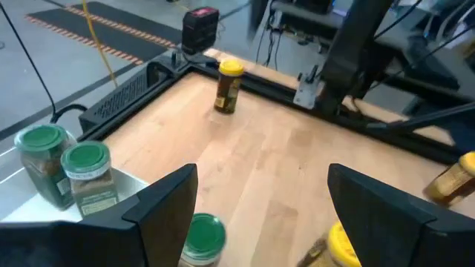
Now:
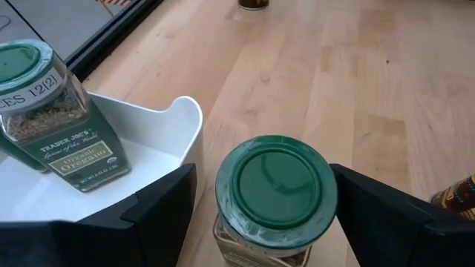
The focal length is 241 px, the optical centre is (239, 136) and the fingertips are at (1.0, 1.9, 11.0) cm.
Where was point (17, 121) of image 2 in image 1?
[78, 183]
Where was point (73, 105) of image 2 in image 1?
[108, 178]
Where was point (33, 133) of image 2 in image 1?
[84, 189]
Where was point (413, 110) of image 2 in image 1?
[305, 203]
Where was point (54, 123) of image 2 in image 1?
[96, 186]
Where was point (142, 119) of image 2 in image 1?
[137, 187]
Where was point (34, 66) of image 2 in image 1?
[101, 159]
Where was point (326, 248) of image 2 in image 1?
out of view
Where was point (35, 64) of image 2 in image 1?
[101, 158]
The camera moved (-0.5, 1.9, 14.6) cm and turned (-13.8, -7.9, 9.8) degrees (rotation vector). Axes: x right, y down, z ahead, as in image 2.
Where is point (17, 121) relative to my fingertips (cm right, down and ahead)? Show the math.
Same point in image 1: (78, 183)
Lens distortion: small
With the camera's turn undone = (78, 183) rotated by (13.8, 7.9, -9.8) degrees = (130, 145)
Disparity in x = 130 − 17 = 113 px
Pixels from centre = 130 − 239 = -109 px
Depth = (focal length × move right − pixels from centre × move ahead) / disparity = (241 × (-0.5) − (-109) × 14.6) / 113 = (-120.5 − (-1591.4)) / 113 = 1470.9 / 113 = 13.0 cm
Right of the camera = (x − centre x) × depth / focal length = (17 − 239) × 13.0 / 241 = -12.0 cm
Down from the camera = (y − centre y) × depth / focal length = (121 − 136) × 13.0 / 241 = -0.8 cm
From the fingertips = (right, down, depth) − fingertips = (-12.0, -0.8, 13.0) − (1.0, 1.9, 11.0) = (-13.0, -2.7, 2.0) cm
Between the fingers? no
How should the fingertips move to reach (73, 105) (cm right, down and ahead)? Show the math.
Same point in image 1: (108, 178)
Lens distortion: small
With the camera's turn undone = (108, 178) rotated by (13.8, 7.9, -9.8) degrees = (154, 136)
Disparity in x = 154 − 73 = 81 px
Pixels from centre = 154 − 239 = -85 px
Depth = (focal length × move right − pixels from centre × move ahead) / disparity = (241 × (-0.5) − (-85) × 14.6) / 81 = (-120.5 − (-1241)) / 81 = 1120.5 / 81 = 13.8 cm
Right of the camera = (x − centre x) × depth / focal length = (73 − 239) × 13.8 / 241 = -9.5 cm
Down from the camera = (y − centre y) × depth / focal length = (105 − 136) × 13.8 / 241 = -1.8 cm
From the fingertips = (right, down, depth) − fingertips = (-9.5, -1.8, 13.8) − (1.0, 1.9, 11.0) = (-10.5, -3.7, 2.8) cm
Between the fingers? no
